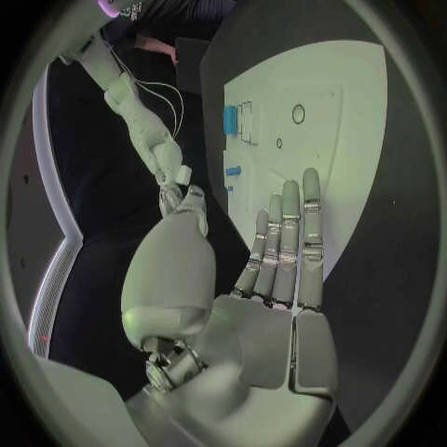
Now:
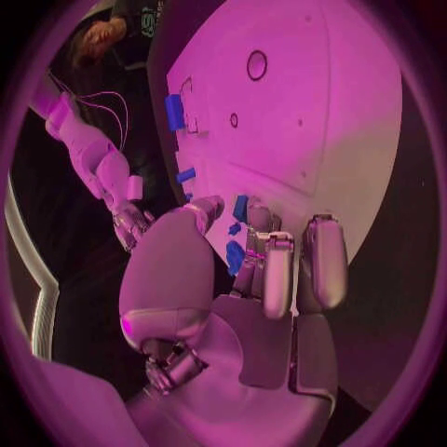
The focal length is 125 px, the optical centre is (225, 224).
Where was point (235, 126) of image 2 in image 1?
[279, 147]
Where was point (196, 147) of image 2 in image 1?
[244, 152]
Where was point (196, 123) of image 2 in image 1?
[249, 135]
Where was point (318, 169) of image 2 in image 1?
[326, 186]
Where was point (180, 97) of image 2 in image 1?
[237, 110]
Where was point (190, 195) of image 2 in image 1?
[230, 188]
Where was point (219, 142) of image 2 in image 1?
[265, 154]
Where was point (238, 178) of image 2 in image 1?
[276, 183]
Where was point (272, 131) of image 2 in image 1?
[302, 158]
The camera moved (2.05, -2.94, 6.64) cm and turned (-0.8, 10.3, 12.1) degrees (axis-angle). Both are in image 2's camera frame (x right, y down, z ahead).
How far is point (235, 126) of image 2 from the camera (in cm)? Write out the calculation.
Same point in image 1: (279, 147)
Lens distortion: too large to triangulate
Depth by eye ~ 12.0 cm
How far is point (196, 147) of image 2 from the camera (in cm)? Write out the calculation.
Same point in image 1: (244, 152)
Lens distortion: too large to triangulate
Depth by eye ~ 21.6 cm
